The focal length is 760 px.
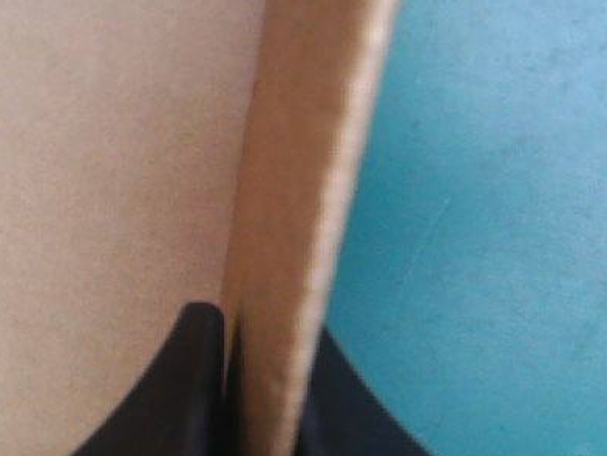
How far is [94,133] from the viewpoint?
6.53 inches

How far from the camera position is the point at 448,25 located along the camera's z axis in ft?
0.527

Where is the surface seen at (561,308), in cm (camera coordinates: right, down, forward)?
(5.6, 1.7, 17.7)

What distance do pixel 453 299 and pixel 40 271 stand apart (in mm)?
95

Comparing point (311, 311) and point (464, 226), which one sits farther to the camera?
point (464, 226)

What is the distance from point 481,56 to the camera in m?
0.162

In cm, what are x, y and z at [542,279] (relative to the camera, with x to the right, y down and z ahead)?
(5.2, 1.1, 17.6)

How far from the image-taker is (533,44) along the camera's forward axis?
0.161 meters

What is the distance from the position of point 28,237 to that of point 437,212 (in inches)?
3.67

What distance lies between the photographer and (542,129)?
0.545 feet

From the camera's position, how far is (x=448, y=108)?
0.166 meters

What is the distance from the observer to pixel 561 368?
0.595 ft

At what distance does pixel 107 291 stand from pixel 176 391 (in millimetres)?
91

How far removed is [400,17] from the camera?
161mm

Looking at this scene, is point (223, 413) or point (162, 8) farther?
point (162, 8)

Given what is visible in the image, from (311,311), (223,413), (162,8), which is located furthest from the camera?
(162,8)

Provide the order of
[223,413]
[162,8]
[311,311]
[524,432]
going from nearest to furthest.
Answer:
[311,311]
[223,413]
[162,8]
[524,432]

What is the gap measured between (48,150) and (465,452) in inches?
4.68

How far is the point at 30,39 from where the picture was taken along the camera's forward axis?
160 millimetres

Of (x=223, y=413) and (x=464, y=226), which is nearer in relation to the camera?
(x=223, y=413)

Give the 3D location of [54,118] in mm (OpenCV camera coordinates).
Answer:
(-55, -24, 165)

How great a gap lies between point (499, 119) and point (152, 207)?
3.08 inches
